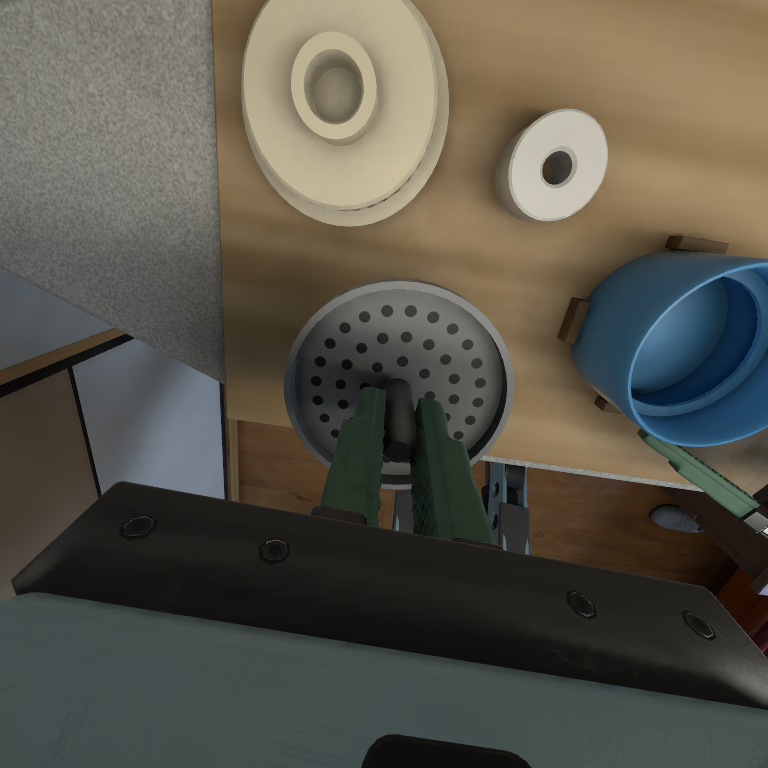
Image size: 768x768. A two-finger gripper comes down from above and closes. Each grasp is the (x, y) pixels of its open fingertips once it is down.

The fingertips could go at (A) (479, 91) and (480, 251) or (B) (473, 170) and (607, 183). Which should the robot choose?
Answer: B

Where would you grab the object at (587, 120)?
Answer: [[533, 100], [548, 236]]

